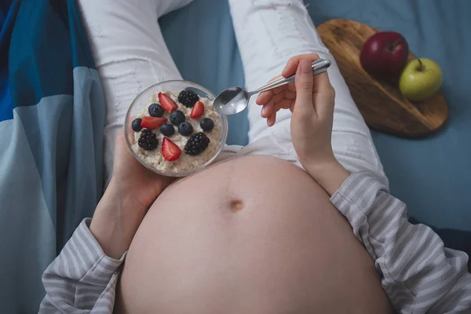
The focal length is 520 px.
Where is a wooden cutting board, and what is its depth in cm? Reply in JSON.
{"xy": [375, 92], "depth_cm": 90.0}
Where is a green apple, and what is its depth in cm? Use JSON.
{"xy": [421, 79], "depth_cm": 86.0}
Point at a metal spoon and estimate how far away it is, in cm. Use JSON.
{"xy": [242, 96], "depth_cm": 67.7}
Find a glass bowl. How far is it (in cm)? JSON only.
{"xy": [147, 100], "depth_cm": 68.5}
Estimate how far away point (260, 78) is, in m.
0.803
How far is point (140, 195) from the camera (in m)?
0.681
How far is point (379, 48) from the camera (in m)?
0.880
